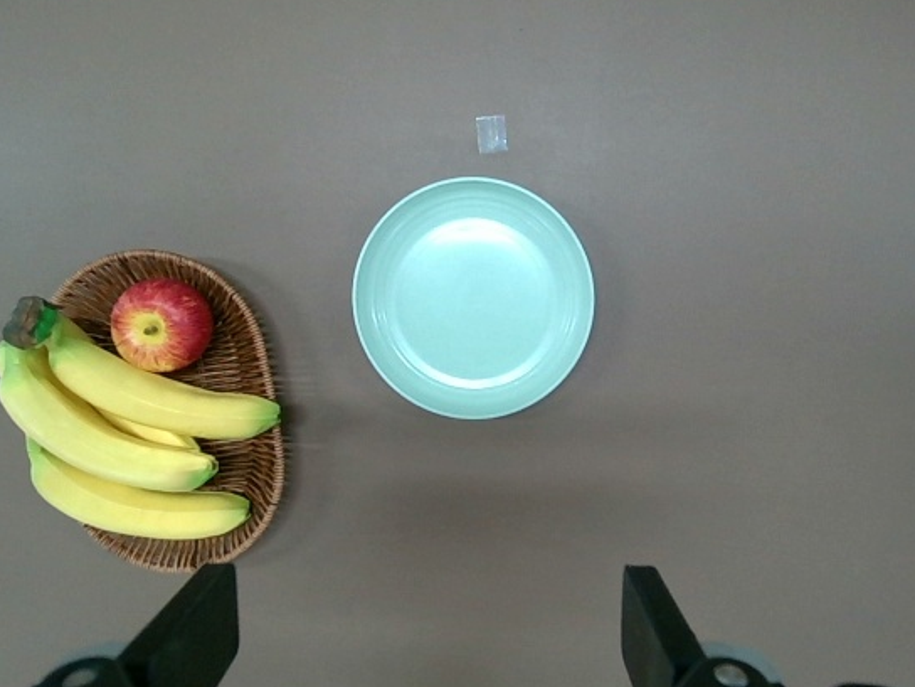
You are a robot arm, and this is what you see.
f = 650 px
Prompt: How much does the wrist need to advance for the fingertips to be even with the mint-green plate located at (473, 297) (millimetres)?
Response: 395 millimetres.

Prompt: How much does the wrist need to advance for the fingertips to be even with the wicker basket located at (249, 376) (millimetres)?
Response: 397 millimetres.

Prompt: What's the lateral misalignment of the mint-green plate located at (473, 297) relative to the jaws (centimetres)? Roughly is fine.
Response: Right: 1 centimetre.

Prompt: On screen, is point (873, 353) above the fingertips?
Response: Yes.

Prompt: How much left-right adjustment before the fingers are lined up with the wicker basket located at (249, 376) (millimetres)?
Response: Left: 183 millimetres.

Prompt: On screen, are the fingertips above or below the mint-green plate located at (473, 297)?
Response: In the picture, the fingertips are below the mint-green plate located at (473, 297).

